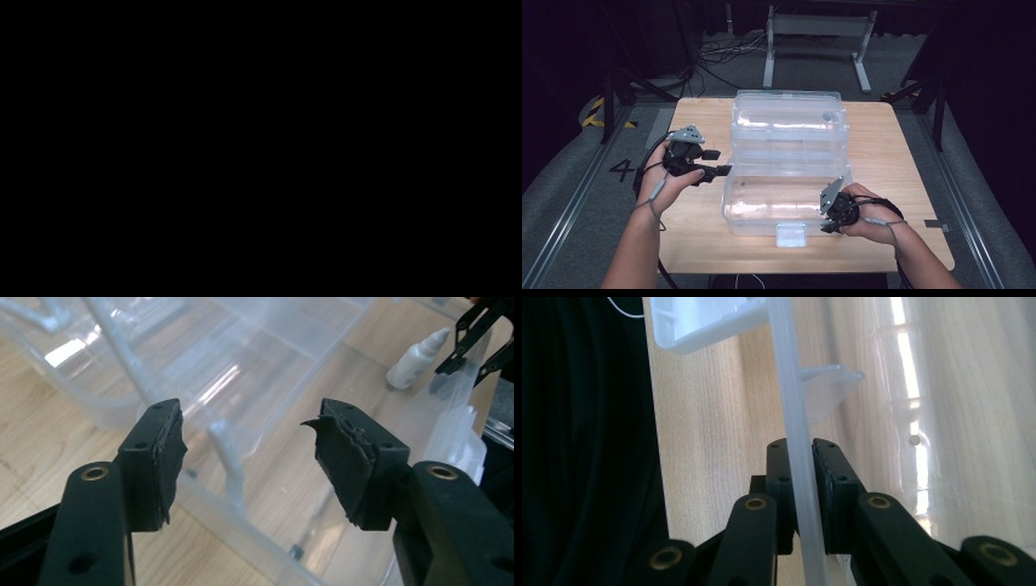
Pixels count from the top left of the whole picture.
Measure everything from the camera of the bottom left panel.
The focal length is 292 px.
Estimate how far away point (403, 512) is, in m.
0.074
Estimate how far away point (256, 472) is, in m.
0.288
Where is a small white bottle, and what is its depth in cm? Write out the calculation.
Location: (415, 365)
Endpoints: (409, 348), (429, 365)
Size in pixels = √((429 - 409)² + (365 - 348)²) = 26 px
True size ≈ 2.9 cm
Distance = focal length × true size / size in pixels = 292 × 2.9 / 26 = 32.6 cm
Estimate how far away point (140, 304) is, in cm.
39.2
